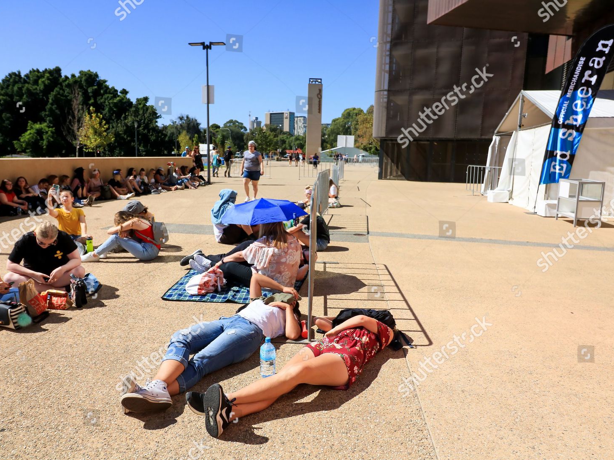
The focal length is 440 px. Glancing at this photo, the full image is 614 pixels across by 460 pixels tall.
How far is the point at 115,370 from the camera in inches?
143

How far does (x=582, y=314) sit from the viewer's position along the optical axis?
521cm

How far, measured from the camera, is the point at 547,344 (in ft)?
14.3

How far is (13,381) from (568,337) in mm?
5135

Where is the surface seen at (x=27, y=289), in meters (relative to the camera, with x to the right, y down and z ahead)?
(-2.90, 0.62, 4.52)

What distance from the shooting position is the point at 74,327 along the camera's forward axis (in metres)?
4.48

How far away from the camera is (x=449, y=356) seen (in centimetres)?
407

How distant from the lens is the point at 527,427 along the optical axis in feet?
9.87

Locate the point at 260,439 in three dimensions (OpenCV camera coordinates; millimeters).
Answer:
(-301, 1356, 2831)

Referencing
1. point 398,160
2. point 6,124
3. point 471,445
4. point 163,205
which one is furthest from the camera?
point 6,124

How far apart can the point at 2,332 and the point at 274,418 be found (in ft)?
10.1

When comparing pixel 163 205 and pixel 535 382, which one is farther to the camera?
pixel 163 205

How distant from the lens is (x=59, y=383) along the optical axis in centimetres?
342

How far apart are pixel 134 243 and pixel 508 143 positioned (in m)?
16.4

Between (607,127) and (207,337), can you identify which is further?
(607,127)

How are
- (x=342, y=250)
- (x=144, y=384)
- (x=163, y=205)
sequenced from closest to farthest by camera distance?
(x=144, y=384) < (x=342, y=250) < (x=163, y=205)

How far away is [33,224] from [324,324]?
29.2 ft

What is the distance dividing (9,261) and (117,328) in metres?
1.60

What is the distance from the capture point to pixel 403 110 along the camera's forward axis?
88.8 ft

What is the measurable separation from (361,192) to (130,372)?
16659mm

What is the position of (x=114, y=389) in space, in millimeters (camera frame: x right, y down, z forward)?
(-1477, 1225, 3350)

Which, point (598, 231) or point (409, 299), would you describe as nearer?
point (409, 299)

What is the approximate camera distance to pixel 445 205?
50.7ft
